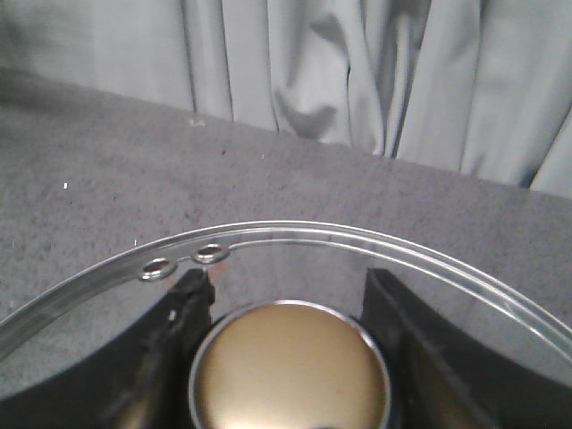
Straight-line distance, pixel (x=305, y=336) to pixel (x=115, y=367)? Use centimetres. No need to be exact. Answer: 4
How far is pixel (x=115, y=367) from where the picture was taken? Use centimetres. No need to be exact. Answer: 7
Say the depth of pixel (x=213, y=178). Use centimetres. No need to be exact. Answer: 50
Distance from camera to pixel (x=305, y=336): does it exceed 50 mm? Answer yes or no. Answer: yes
